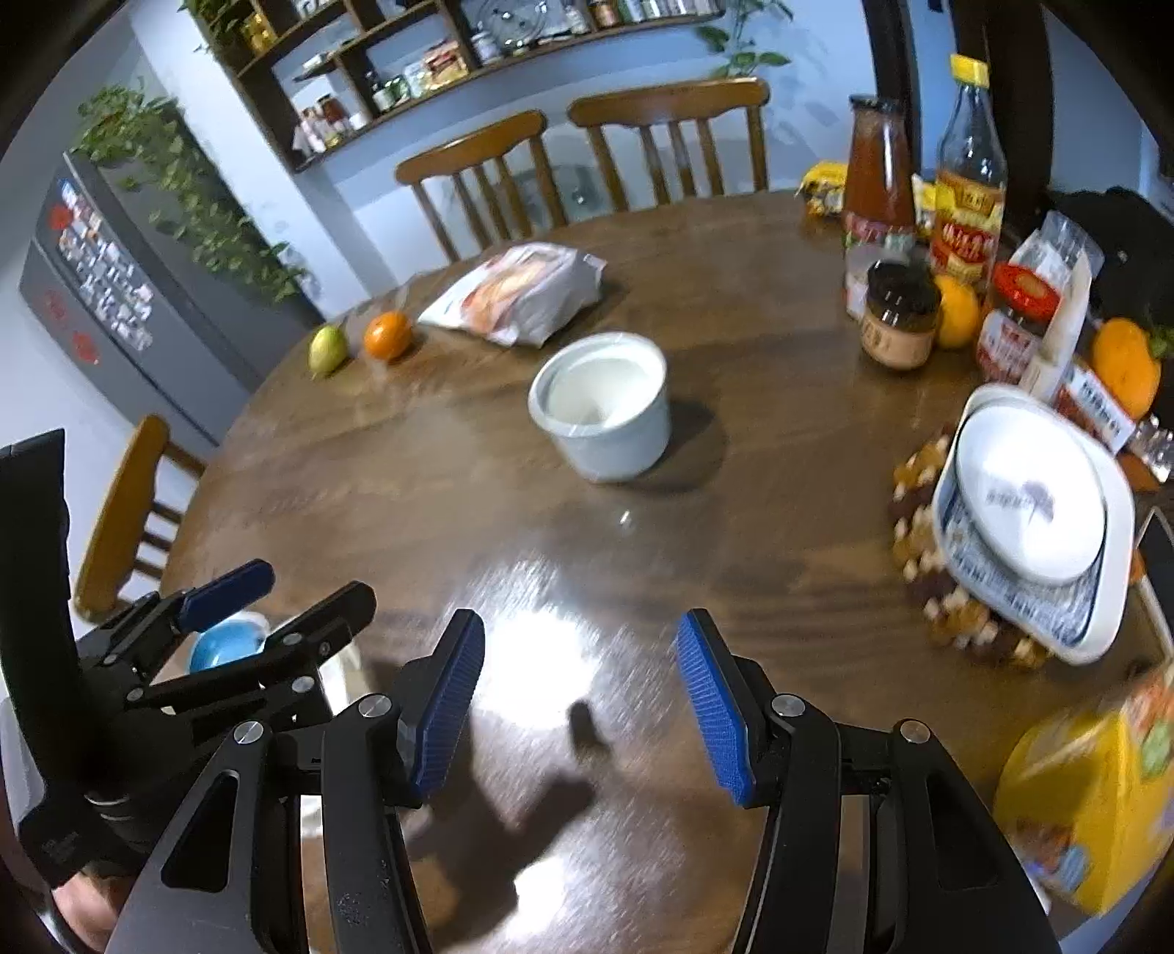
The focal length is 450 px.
For the white bowl at (601, 395), the width is 8.1 centimeters.
